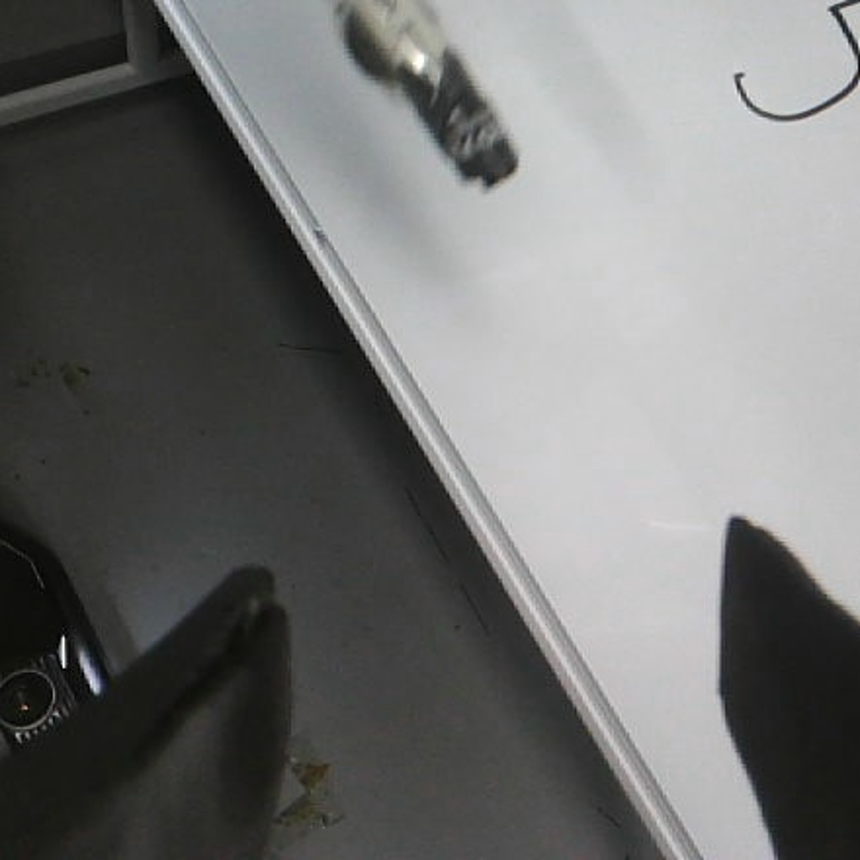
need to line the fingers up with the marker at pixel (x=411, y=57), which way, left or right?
left

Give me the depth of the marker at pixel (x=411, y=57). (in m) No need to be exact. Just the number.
0.26

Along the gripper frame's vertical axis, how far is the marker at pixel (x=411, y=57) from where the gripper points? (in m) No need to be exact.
0.06 up

